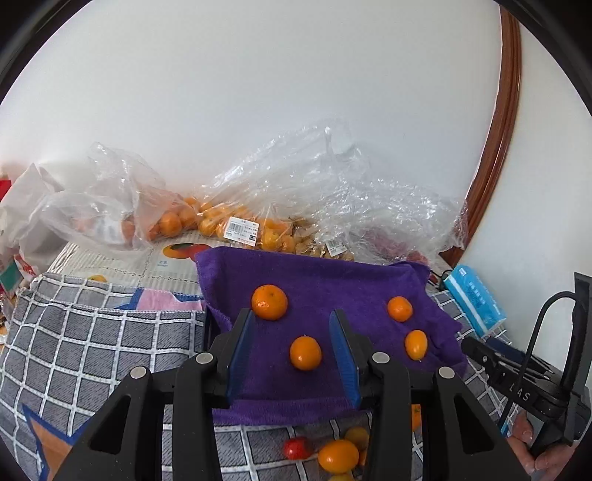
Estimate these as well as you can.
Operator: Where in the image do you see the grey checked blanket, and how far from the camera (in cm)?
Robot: (111, 344), 16.5 cm
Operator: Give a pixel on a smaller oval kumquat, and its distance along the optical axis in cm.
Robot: (305, 352), 20.2 cm
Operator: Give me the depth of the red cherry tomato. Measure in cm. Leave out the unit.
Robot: 13.2
